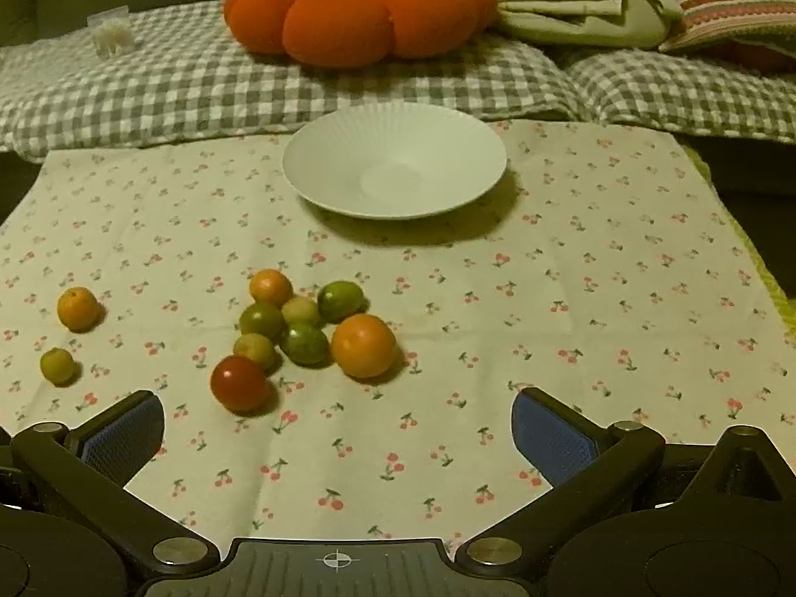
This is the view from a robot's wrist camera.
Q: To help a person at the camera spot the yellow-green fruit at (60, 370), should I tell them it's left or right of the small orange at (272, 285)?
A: left
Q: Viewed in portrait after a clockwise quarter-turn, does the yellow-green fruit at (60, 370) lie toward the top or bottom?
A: top
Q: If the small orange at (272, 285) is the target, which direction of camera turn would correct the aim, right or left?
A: left
